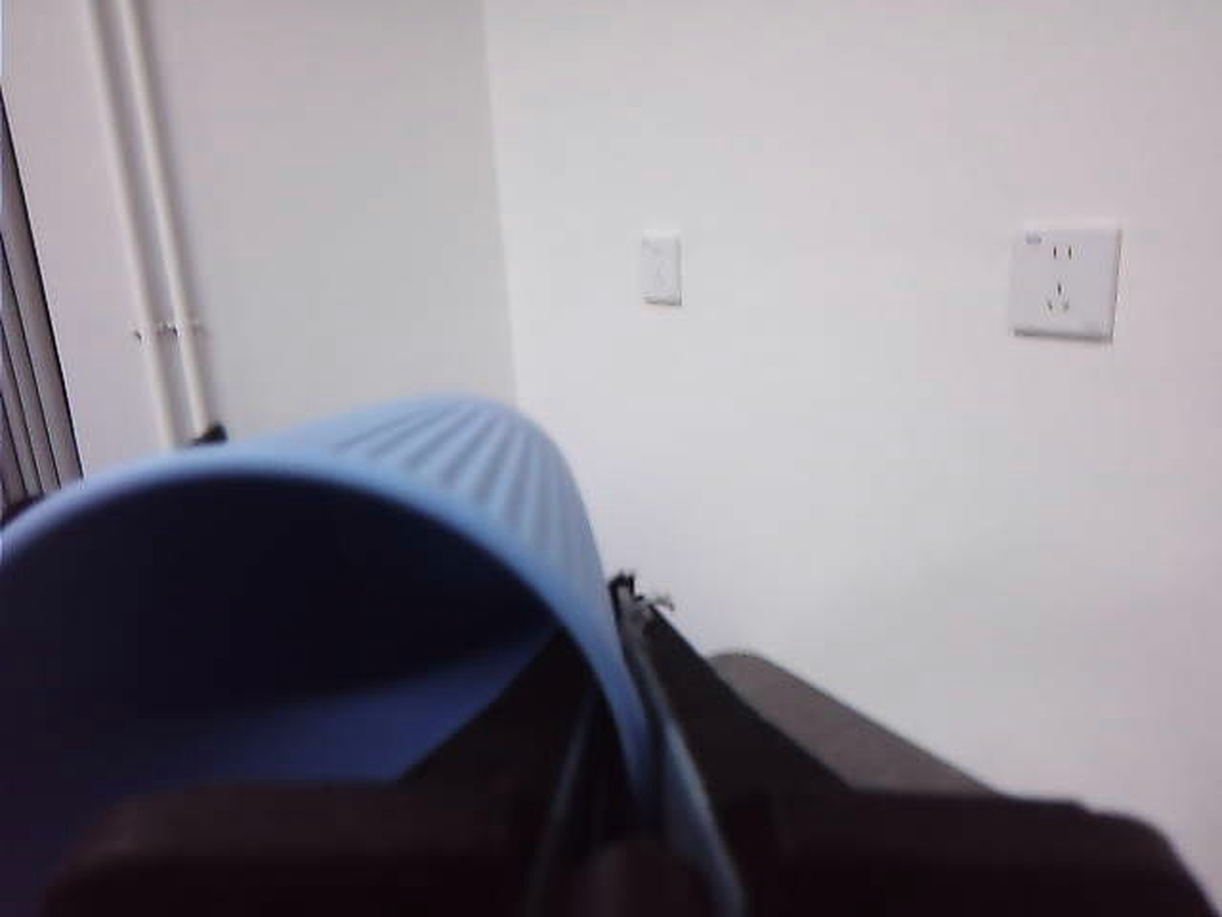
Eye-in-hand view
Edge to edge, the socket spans 0.079 meters.
